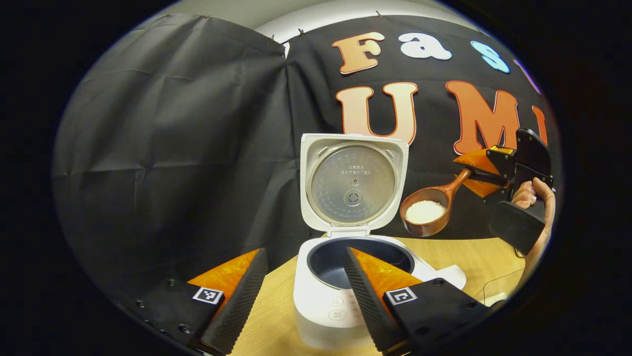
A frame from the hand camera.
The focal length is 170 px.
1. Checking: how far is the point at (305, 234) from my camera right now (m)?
about 0.780 m
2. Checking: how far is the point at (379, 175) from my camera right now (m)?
about 0.359 m
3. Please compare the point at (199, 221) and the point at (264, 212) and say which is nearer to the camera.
the point at (199, 221)
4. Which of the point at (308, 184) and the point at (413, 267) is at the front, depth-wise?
the point at (413, 267)
